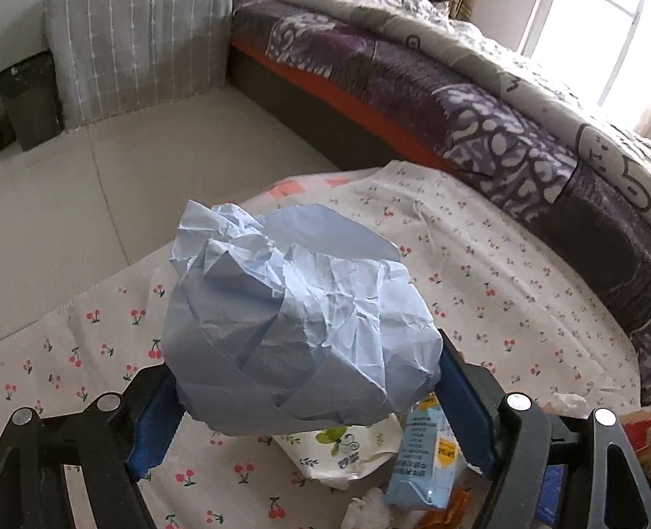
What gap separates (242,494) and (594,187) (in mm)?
660

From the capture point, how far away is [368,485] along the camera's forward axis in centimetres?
21.2

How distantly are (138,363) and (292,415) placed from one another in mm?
204

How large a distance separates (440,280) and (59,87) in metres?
1.172

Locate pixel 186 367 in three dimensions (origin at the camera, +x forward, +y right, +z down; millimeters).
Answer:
(85, -39, 29)

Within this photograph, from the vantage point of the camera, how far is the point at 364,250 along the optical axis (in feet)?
0.412

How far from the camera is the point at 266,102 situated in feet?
3.376

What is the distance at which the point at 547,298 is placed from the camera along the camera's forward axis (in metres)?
0.356

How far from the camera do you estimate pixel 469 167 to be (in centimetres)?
54.6

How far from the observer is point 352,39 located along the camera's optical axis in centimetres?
69.0

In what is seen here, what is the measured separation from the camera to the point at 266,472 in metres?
0.206

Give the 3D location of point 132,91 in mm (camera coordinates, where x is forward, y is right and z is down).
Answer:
(892, -661, -589)

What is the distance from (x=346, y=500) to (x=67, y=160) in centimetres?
106.3

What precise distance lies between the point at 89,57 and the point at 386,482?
1224mm

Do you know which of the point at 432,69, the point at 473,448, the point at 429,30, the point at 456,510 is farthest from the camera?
the point at 429,30

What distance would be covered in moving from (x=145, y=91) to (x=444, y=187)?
104.4 centimetres

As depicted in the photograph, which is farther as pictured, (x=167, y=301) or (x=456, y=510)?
(x=167, y=301)

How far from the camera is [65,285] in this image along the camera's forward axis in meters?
0.526

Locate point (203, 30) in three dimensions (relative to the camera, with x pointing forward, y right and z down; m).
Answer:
(0.892, -0.420, -0.807)

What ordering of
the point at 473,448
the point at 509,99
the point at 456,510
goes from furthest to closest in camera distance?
1. the point at 509,99
2. the point at 456,510
3. the point at 473,448

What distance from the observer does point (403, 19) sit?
0.716 metres

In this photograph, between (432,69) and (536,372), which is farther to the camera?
(432,69)

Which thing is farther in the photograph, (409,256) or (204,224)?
(409,256)
